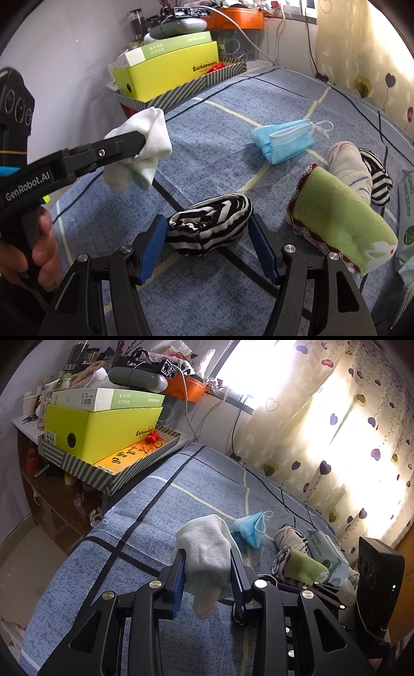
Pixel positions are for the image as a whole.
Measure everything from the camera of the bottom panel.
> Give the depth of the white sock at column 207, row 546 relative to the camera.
0.104 m, roughly.
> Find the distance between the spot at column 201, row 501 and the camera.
That's 0.274 m.
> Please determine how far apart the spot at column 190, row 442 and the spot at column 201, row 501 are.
0.339 m or so.
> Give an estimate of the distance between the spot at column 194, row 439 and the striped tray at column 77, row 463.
They're about 0.471 m apart.
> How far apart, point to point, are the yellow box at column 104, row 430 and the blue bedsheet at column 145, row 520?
~0.165 m
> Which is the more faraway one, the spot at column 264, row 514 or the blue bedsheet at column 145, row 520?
The spot at column 264, row 514 is the farther one.
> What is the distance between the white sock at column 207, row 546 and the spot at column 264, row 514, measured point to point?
The distance is about 0.283 m.
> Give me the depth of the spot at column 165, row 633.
Its depth is about 0.107 m.
